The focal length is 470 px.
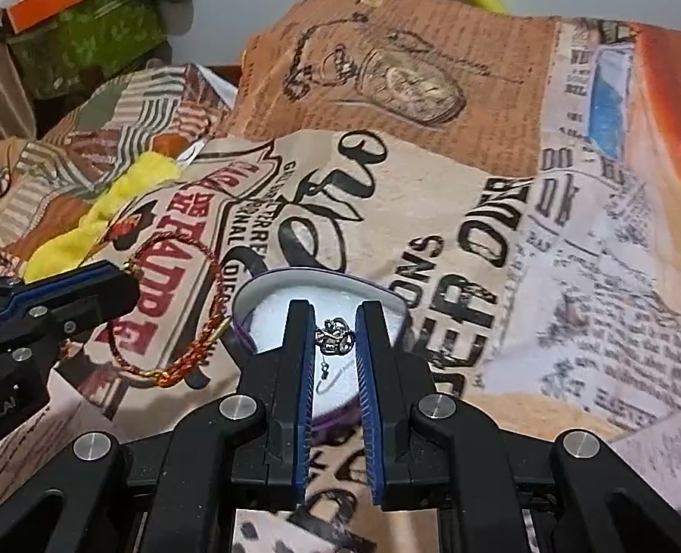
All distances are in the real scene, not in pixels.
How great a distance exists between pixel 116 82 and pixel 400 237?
3.314 feet

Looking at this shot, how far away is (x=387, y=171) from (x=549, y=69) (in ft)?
1.168

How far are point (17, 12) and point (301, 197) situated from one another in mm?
1346

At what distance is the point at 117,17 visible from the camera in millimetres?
1279

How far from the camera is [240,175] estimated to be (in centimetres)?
41.8

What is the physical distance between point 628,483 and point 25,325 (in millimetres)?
167

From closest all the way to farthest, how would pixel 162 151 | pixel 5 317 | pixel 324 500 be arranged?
pixel 5 317, pixel 324 500, pixel 162 151

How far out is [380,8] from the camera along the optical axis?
0.596 m

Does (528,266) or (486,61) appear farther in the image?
(486,61)

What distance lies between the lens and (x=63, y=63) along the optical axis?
1236 mm

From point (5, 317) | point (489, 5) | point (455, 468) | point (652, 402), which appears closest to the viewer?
point (455, 468)

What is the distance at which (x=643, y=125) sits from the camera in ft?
1.512

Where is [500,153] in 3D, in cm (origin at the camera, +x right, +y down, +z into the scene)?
(15.4, -11.4, 41.7)

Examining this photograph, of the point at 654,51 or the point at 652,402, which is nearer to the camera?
the point at 652,402

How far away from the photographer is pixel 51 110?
4.768 feet

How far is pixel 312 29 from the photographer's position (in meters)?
0.532

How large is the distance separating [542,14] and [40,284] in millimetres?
1360

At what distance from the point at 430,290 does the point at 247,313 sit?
0.114 meters

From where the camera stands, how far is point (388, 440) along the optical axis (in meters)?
0.079

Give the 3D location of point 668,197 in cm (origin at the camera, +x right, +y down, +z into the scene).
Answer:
(33.8, -6.7, 39.0)

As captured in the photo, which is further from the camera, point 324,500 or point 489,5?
point 489,5

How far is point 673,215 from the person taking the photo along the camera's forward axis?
1.190 feet

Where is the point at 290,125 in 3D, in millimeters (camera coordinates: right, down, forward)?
(-52, -157, 468)
